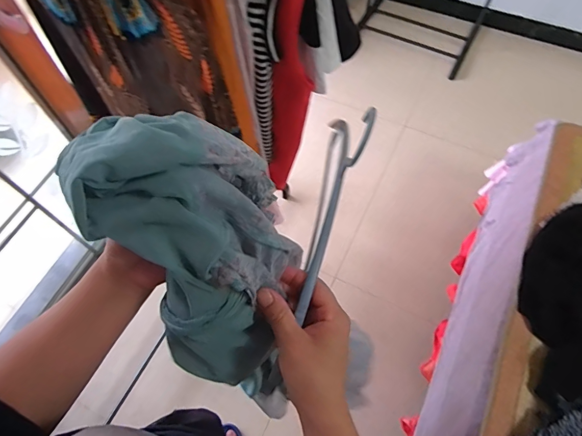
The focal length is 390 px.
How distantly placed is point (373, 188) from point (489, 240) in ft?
1.730

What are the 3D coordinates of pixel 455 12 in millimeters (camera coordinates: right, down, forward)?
(762, -960, 1873)

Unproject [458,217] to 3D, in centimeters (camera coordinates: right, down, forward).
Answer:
(66.3, -0.3, 159.7)

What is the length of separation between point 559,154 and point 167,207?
1.126m

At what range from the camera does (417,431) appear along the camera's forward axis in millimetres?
1048

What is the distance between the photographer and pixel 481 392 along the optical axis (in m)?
0.848

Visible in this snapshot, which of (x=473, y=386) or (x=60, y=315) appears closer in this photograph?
(x=60, y=315)

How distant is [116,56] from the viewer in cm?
57.7

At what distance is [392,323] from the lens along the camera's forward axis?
4.526ft

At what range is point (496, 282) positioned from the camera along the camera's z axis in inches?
40.48

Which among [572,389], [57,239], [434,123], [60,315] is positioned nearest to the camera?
[60,315]

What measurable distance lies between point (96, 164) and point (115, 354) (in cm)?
122.8

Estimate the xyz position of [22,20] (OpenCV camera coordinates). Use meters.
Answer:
(-0.559, -0.412, 0.779)

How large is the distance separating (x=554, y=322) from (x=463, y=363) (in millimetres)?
233

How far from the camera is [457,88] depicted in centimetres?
185.2

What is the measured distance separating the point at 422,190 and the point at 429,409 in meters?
0.881

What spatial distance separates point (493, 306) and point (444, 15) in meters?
1.585

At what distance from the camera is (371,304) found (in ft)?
4.638

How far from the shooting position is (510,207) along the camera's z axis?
1163 millimetres

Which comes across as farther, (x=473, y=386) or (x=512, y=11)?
(x=512, y=11)

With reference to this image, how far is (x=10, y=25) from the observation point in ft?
2.506

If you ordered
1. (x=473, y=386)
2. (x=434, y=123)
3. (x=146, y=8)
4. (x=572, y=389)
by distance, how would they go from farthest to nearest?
(x=434, y=123) > (x=473, y=386) > (x=572, y=389) > (x=146, y=8)
